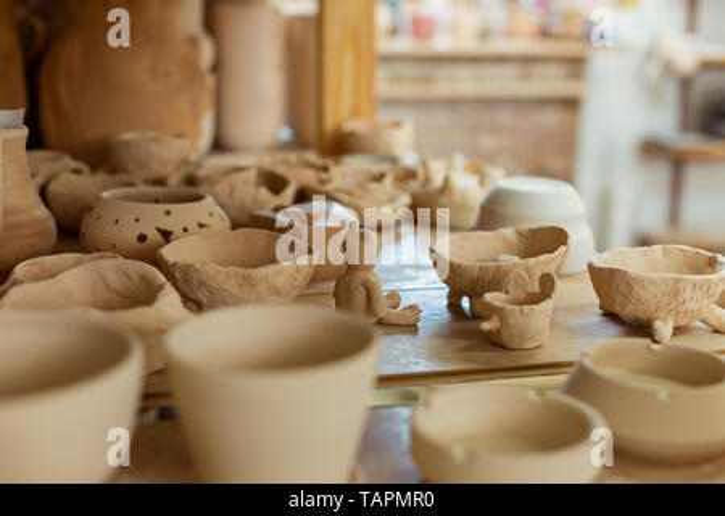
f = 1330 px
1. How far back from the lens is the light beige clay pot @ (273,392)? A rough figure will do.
approximately 30 in
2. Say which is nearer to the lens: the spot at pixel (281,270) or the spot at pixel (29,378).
the spot at pixel (29,378)
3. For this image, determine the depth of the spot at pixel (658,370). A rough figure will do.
approximately 37 in
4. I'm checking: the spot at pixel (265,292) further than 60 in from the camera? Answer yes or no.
no
